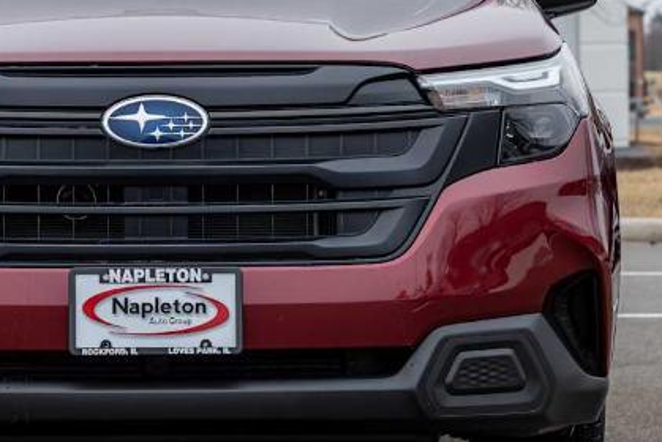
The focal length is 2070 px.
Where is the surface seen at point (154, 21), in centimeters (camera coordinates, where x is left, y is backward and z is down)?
(40, -469, -45)

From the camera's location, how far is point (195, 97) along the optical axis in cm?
444

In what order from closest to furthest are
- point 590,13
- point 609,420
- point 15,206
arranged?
point 15,206, point 609,420, point 590,13

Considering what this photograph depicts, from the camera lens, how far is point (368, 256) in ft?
14.6

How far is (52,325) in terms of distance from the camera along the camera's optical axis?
435cm

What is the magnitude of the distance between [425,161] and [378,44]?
0.30m

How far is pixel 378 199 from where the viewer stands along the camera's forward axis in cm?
446

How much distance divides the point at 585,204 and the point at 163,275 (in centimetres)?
96

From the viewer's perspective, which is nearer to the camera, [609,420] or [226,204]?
[226,204]

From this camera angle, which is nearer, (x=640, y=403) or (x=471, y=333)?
(x=471, y=333)

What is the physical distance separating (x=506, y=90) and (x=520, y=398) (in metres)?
0.67

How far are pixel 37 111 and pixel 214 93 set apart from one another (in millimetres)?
382

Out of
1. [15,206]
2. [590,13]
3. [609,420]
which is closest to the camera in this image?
[15,206]

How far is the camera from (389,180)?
446cm

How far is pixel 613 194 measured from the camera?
15.9ft

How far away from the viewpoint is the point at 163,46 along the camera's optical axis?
14.8 ft

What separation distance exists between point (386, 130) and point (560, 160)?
404mm

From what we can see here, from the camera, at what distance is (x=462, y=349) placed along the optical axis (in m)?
4.49

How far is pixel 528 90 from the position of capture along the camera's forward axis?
463cm

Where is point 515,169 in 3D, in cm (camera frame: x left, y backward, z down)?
(-40, -455, -11)

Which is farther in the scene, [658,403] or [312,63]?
[658,403]

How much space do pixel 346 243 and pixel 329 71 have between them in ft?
1.24

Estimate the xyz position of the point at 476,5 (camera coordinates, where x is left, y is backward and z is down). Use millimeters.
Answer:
(-351, -5059, -523)
